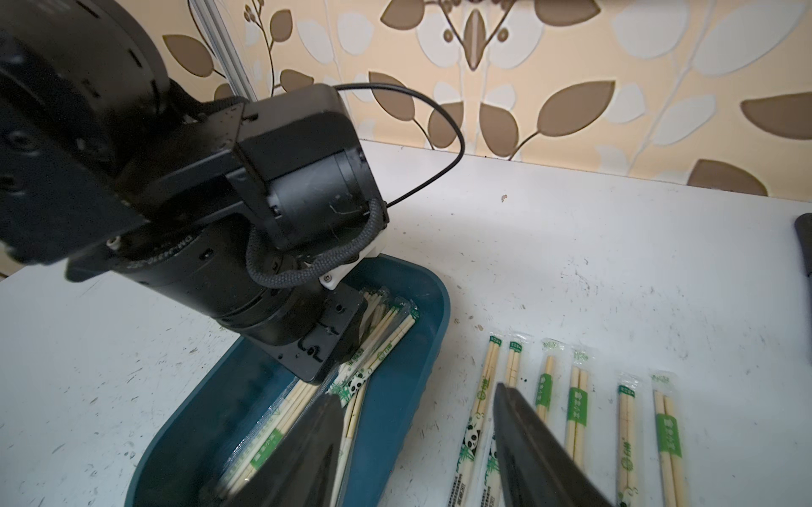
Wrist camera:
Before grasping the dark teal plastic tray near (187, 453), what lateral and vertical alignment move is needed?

left 17.9cm, down 14.7cm

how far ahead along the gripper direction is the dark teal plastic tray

6.9cm

